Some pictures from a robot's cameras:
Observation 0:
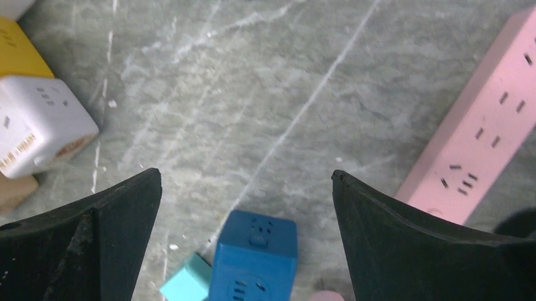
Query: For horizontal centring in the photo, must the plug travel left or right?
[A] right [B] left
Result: A
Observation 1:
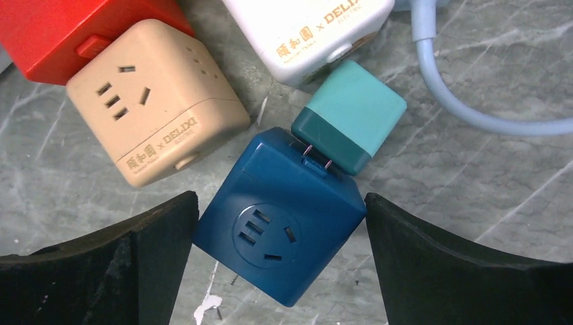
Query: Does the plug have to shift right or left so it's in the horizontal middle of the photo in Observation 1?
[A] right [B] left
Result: A
